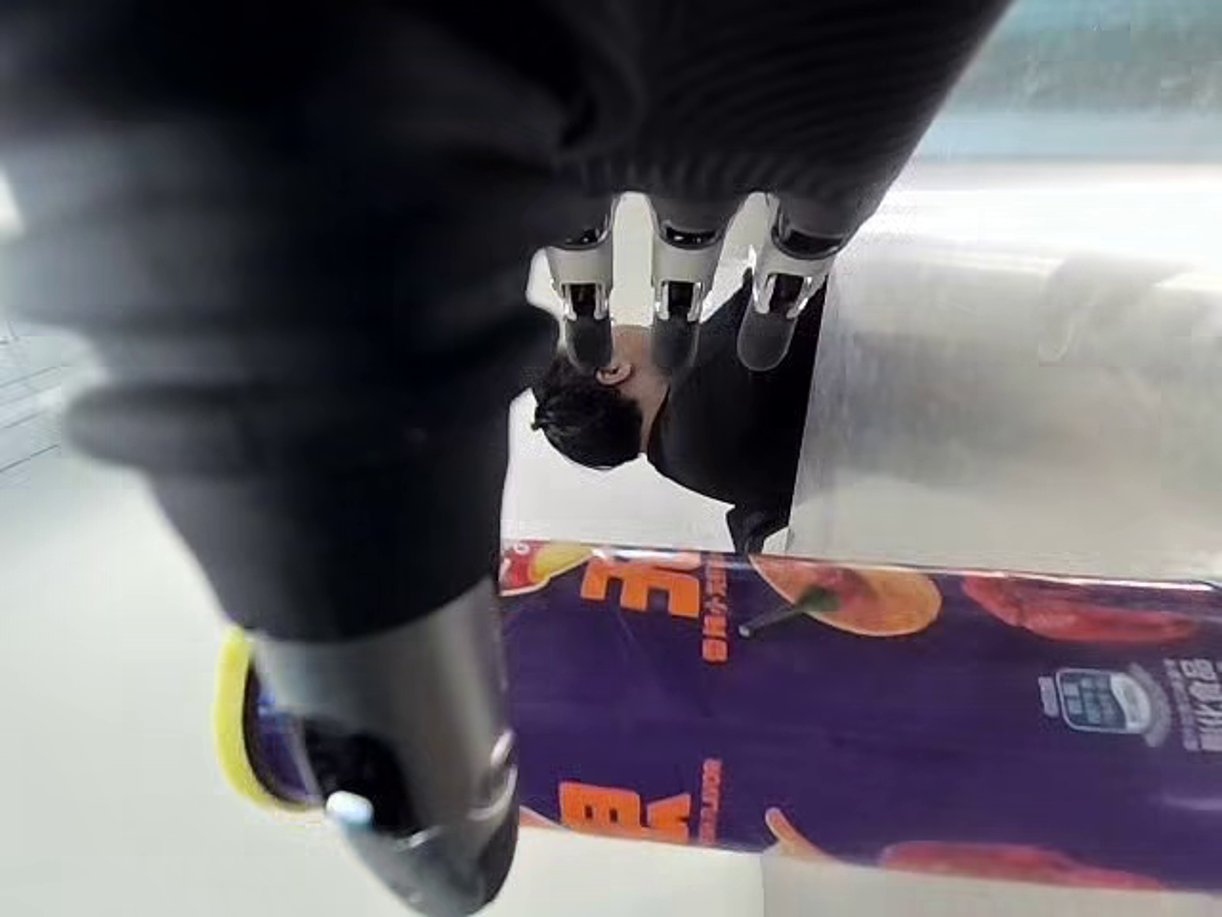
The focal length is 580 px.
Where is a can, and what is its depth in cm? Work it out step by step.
Position in the image: (860, 709)
Opposite edges: (853, 863), (873, 567)
Span in the image = √((873 - 853)² + (863 - 567)²) = 297 px
Actual span ≈ 4.9 cm
Depth = focal length · actual span / span in the image = 580 · 4.9 / 297 = 9.6 cm
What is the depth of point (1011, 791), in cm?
8.9
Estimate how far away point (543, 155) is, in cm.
5.4
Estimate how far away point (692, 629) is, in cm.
10.0
